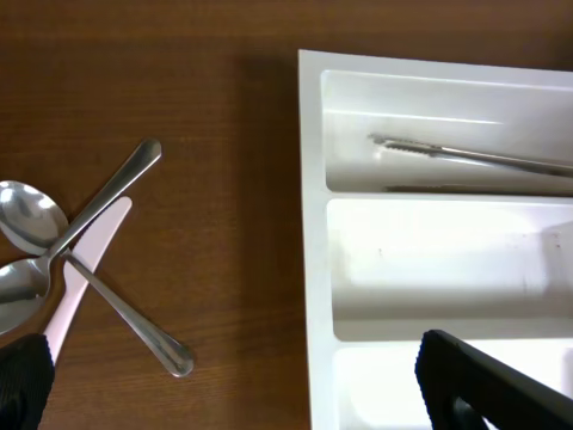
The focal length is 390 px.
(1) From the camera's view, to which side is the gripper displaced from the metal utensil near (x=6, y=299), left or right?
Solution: right
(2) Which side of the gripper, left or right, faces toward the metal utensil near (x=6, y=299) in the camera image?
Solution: left
